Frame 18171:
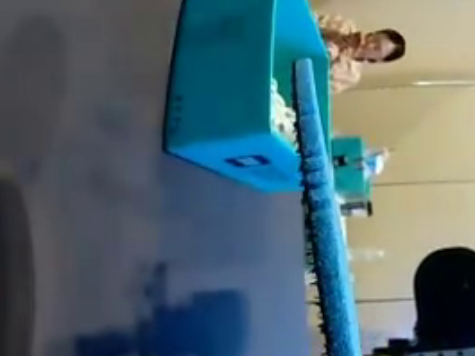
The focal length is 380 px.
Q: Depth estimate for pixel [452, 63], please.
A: 2.449 metres
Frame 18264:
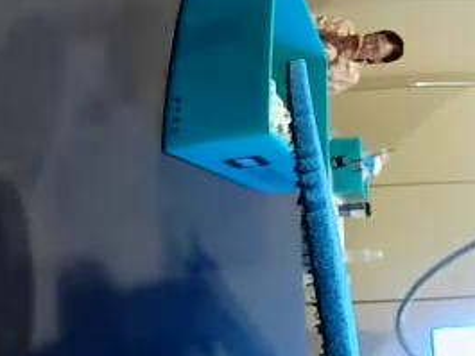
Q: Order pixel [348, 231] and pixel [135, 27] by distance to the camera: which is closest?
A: Pixel [135, 27]
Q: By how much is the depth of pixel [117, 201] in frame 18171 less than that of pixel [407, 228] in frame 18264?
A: 1.813 metres
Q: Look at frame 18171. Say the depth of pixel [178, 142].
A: 0.460 metres
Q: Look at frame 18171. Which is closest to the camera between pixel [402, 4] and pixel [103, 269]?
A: Pixel [103, 269]
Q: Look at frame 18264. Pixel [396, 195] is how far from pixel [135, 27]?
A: 2.243 metres
